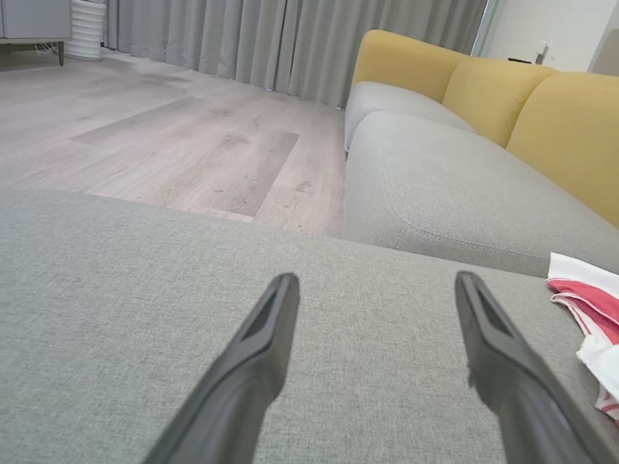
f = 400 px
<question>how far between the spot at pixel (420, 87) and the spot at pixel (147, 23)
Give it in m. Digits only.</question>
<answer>2.268</answer>
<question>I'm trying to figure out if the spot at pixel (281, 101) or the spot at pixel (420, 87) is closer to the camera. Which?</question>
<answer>spot at pixel (420, 87)</answer>
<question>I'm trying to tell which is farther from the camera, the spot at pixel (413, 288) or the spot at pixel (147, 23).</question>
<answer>spot at pixel (147, 23)</answer>
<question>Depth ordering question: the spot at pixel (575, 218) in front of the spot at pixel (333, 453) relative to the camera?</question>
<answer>no</answer>
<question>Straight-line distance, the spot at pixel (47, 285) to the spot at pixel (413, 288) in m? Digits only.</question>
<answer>0.254</answer>
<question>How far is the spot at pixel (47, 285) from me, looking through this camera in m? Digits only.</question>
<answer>0.266</answer>
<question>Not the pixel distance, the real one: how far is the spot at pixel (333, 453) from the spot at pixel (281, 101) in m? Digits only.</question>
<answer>3.103</answer>
